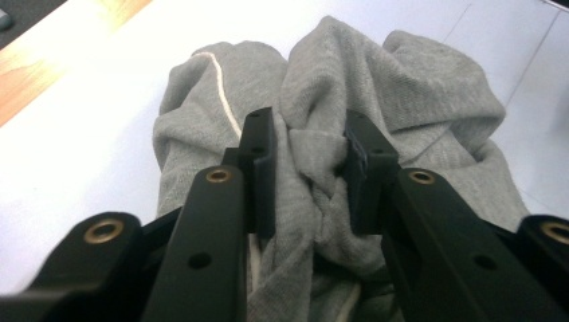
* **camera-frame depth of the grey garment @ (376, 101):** 11.4 cm
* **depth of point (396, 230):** 8.2 cm
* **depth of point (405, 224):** 7.2 cm
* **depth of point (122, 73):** 30.8 cm
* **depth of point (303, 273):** 8.8 cm
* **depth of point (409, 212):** 7.0 cm
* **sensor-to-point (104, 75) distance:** 30.6 cm
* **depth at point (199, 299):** 4.6 cm
